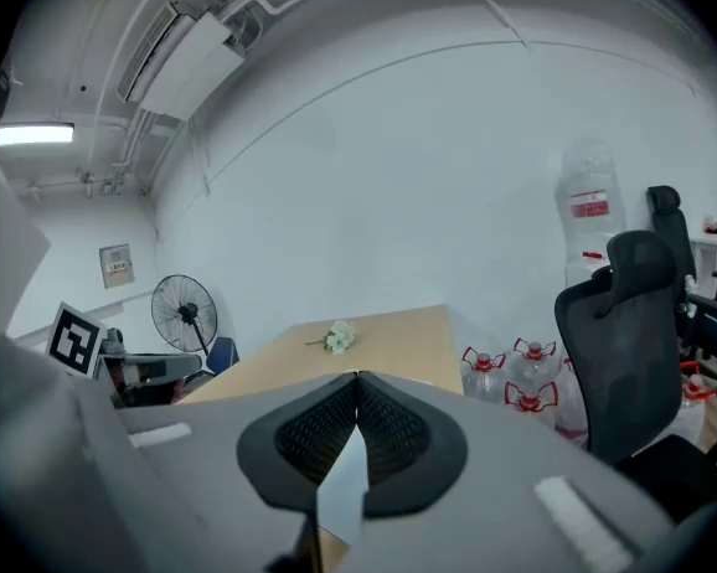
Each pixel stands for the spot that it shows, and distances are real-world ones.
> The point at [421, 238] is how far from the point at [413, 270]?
16.0 cm.
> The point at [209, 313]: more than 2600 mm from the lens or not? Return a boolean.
False
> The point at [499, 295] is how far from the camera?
78.1 cm.
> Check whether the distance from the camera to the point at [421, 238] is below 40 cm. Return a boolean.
False
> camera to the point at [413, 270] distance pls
90.0 cm.
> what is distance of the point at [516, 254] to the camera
71.5 cm.
